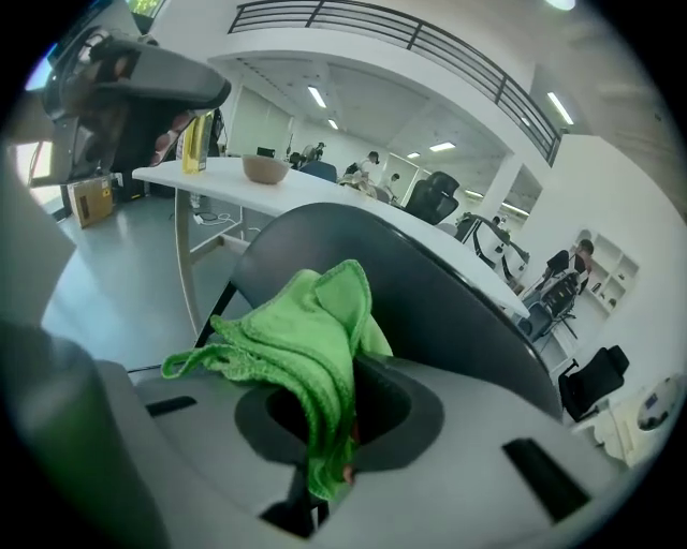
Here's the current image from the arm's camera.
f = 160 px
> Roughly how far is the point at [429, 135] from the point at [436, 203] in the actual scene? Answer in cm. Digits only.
316.6
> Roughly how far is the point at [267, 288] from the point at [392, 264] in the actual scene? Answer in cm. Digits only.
13.9
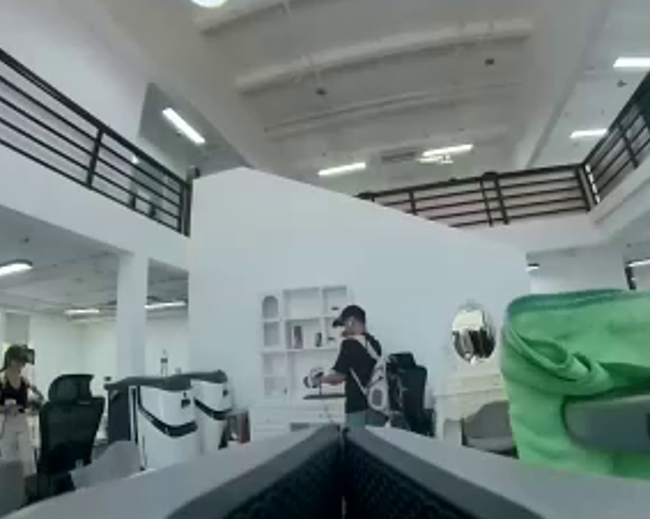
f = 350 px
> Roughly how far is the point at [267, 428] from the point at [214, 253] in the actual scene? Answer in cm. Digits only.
199.1
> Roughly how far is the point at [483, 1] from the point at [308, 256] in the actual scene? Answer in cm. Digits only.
469.2
